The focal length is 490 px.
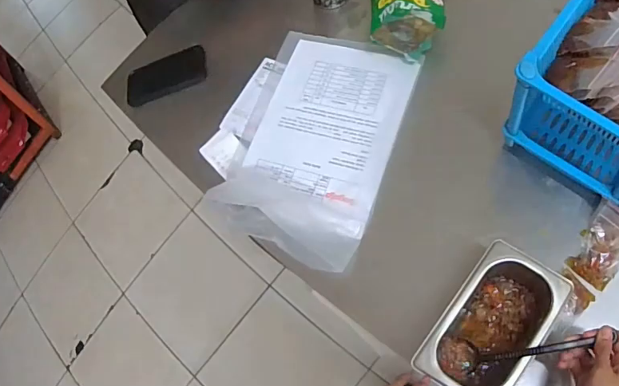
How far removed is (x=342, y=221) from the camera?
25.97 inches

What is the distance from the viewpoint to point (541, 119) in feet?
2.144

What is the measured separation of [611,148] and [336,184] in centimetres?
40.4

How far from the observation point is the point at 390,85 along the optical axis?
0.743 meters

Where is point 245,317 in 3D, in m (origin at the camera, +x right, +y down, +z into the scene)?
(-0.205, 0.375, 1.455)

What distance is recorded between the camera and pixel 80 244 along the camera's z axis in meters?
1.726

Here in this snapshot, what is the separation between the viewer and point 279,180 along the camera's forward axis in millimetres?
718

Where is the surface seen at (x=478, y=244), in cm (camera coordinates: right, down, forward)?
(22.4, 7.1, 63.1)

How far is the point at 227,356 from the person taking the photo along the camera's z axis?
142.6cm

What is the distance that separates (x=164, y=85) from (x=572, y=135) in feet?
2.267

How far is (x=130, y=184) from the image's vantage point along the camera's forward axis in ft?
5.839

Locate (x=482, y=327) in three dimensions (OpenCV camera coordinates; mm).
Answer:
(204, 169, 559)

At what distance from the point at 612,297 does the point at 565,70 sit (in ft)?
1.025

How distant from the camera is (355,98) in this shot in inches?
29.48

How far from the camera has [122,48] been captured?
1980 millimetres
